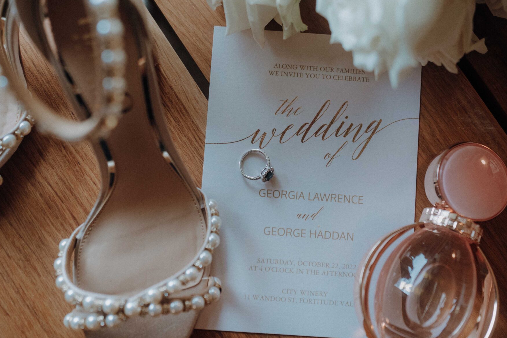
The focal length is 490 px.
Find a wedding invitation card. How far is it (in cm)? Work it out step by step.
Position in the image: (308, 185)
Edges: (289, 334), (313, 35)
Size in the image = sqrt((313 - 289)**2 + (334 - 35)**2) = 300 px
Real size ~ 17.6 cm
Depth = focal length * real size / size in the image = 490 * 17.6 / 300 = 28.7 cm
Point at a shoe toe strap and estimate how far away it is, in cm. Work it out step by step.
Position in the image: (145, 300)
Edges: (66, 300), (215, 277)
Size in the image = sqrt((215 - 66)**2 + (300 - 277)**2) = 151 px
Real size ~ 7.8 cm
Depth = focal length * real size / size in the image = 490 * 7.8 / 151 = 25.3 cm
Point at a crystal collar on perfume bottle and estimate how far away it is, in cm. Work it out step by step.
Position in the image: (451, 222)
Edges: (422, 212), (480, 233)
Size in the image = sqrt((480 - 422)**2 + (233 - 212)**2) = 62 px
Real size ~ 3.2 cm
Depth = focal length * real size / size in the image = 490 * 3.2 / 62 = 25.3 cm
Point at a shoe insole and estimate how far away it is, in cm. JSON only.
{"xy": [141, 171], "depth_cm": 26.6}
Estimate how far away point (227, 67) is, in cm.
29.4
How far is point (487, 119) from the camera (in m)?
0.29
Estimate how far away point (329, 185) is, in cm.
28.9
